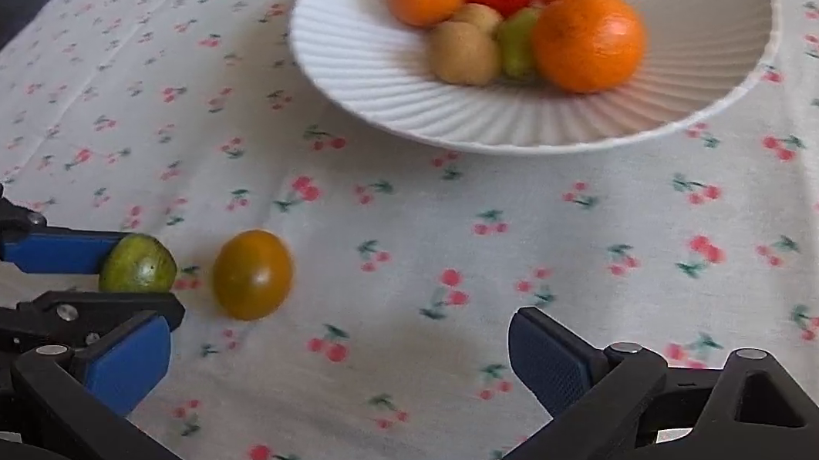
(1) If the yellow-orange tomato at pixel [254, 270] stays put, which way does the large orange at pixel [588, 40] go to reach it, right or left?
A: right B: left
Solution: B: left
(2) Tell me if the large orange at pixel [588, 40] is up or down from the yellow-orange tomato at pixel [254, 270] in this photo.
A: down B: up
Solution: B: up
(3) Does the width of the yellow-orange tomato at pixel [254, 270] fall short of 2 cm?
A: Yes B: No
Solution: B: No
